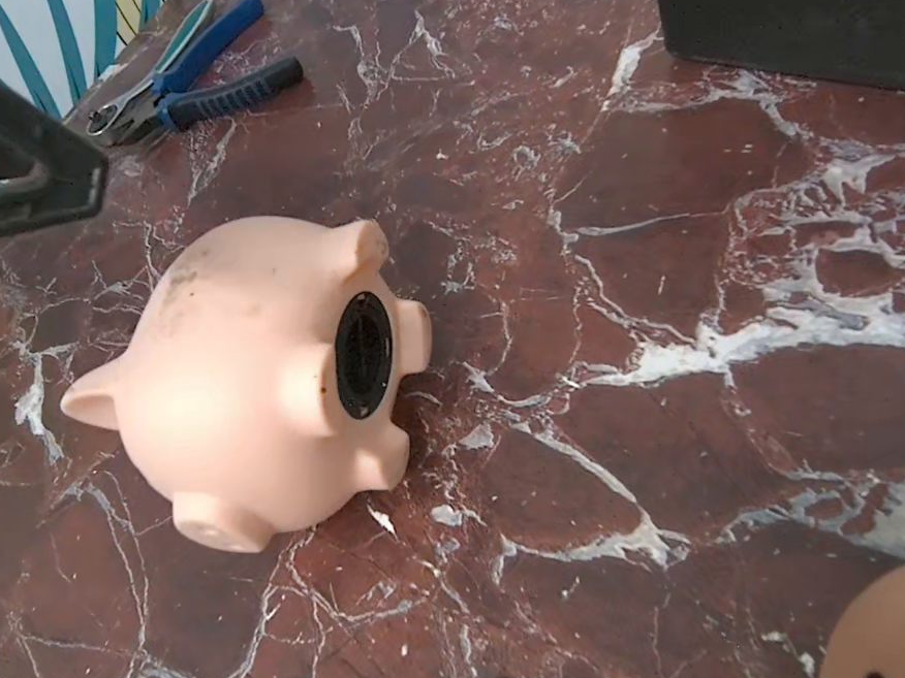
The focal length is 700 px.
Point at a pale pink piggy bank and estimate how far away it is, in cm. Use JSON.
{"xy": [250, 392], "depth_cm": 22.5}
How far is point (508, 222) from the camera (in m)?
0.335
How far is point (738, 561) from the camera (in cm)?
22.2
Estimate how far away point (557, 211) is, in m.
0.327
